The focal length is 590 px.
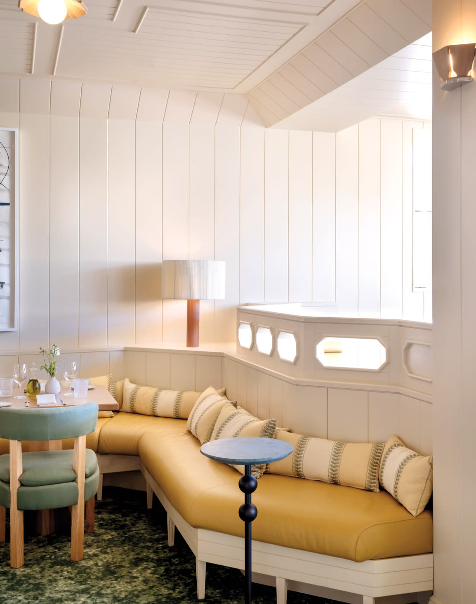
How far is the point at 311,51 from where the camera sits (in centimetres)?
372

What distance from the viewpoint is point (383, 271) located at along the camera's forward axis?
549 cm

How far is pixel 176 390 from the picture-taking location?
468 centimetres

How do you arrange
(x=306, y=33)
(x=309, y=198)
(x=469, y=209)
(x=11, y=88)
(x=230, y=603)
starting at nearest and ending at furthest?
1. (x=469, y=209)
2. (x=230, y=603)
3. (x=306, y=33)
4. (x=11, y=88)
5. (x=309, y=198)

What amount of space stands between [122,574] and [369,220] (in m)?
3.68

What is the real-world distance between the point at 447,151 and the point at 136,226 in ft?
9.79

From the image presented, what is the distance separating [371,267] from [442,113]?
2986 millimetres

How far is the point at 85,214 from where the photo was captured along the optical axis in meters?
4.79

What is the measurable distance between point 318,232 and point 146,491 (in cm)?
265

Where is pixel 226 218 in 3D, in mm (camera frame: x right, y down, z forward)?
(-100, -733, 5132)

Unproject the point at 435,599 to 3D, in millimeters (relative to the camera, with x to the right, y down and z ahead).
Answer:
(872, 1313, 2605)

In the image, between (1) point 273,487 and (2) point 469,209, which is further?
(1) point 273,487

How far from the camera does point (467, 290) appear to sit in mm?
2390

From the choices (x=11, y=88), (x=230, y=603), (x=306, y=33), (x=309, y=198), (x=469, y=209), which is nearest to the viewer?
(x=469, y=209)

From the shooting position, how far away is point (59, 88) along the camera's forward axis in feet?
14.8

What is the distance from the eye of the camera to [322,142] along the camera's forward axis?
531cm

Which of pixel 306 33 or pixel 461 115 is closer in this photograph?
pixel 461 115

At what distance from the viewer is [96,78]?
4381mm

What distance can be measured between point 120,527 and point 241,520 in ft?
4.26

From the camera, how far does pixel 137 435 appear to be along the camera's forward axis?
4156 millimetres

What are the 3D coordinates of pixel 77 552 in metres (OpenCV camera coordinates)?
(-0.87, 1.37, 3.23)

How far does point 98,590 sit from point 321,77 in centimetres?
332
